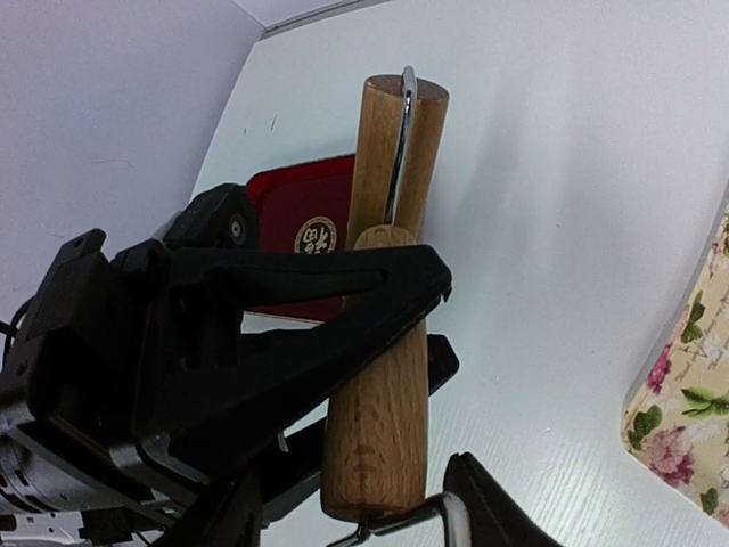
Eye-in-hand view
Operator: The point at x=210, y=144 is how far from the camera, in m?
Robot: 0.620m
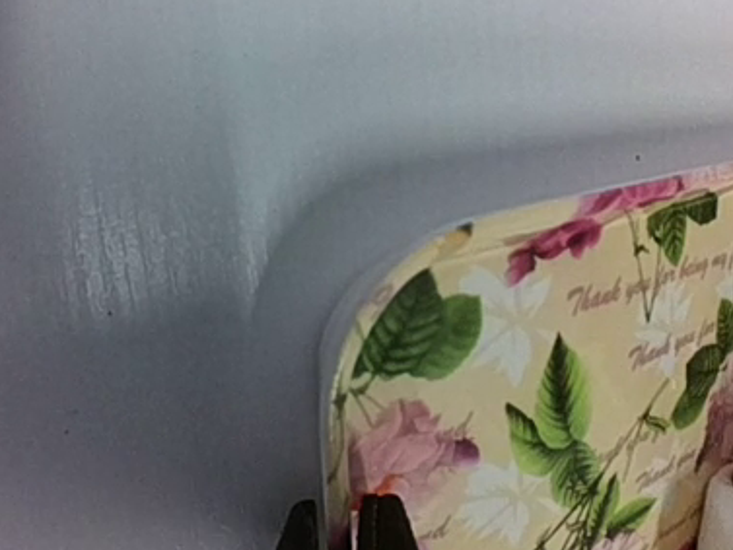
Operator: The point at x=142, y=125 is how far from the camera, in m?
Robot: 0.076m
